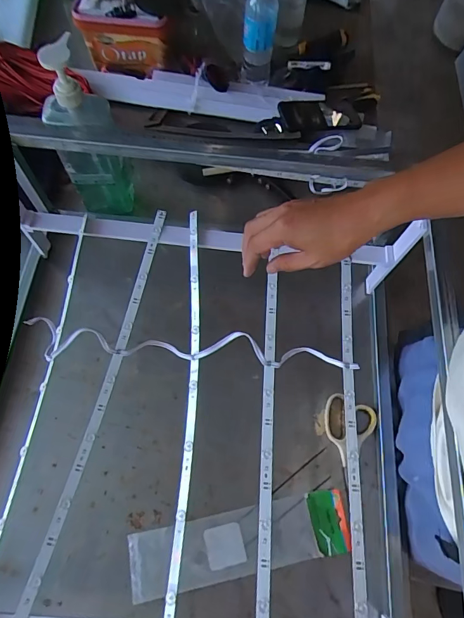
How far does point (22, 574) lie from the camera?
1.679 feet

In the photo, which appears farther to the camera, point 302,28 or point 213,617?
point 302,28

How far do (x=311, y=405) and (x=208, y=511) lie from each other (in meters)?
0.22

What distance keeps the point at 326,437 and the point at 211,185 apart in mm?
493

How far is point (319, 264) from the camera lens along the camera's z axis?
1.374ft

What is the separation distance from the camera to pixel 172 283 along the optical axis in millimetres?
666

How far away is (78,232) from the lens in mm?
577

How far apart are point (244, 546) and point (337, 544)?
126mm

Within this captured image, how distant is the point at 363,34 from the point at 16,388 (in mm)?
1216

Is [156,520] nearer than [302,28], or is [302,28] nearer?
[156,520]

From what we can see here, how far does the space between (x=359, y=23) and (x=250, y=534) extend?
47.12 inches

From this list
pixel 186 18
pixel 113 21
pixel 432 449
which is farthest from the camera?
pixel 186 18

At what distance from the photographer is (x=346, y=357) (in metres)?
0.54

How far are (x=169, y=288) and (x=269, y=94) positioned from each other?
1.538 feet

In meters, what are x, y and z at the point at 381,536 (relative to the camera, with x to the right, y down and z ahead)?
(0.211, 0.321, 0.549)

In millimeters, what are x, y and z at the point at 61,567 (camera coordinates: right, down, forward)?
(-224, 339, 511)

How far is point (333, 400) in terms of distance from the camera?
1.986ft

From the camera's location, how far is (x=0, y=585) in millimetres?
494

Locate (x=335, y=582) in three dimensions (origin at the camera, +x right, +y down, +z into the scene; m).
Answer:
(0.139, 0.366, 0.522)

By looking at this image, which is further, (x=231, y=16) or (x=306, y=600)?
(x=231, y=16)

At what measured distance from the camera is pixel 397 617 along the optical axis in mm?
499

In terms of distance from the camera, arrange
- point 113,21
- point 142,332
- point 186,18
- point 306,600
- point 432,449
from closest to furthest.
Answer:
point 432,449 < point 306,600 < point 142,332 < point 113,21 < point 186,18

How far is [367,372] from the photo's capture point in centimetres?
63.4
